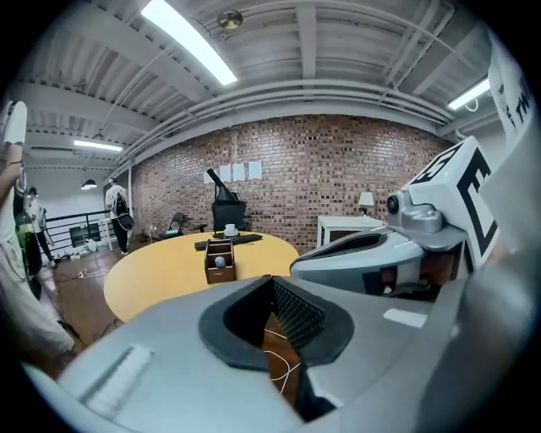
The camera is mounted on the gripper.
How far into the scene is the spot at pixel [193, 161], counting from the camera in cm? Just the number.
224.1

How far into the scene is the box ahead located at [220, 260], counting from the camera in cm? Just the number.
38.5

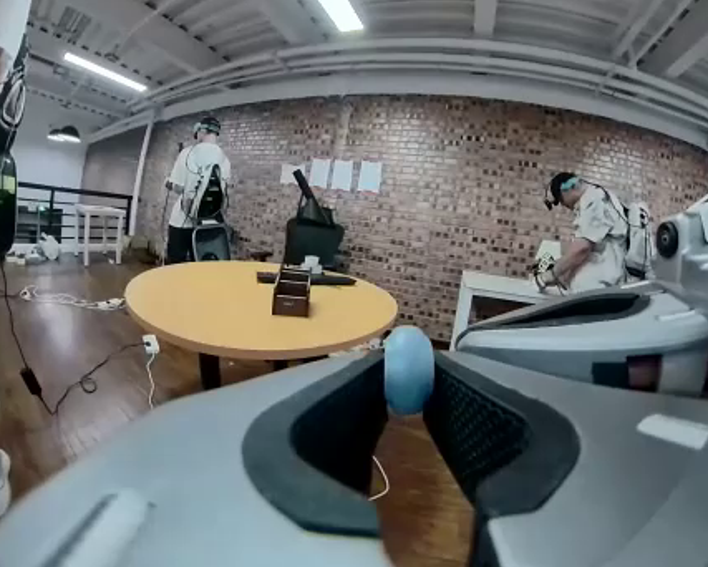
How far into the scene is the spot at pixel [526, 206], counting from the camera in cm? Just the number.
175.1

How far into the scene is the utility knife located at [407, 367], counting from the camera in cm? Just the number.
9.8

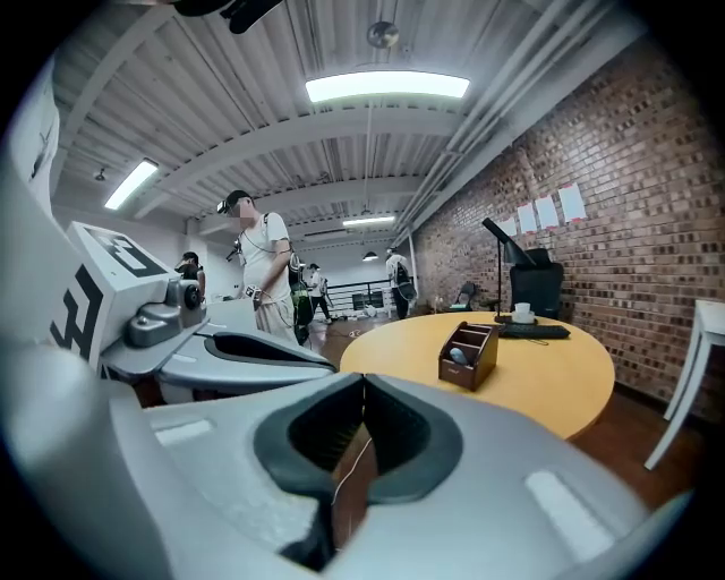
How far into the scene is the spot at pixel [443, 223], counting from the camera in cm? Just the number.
323.2

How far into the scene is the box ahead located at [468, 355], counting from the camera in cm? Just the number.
37.4

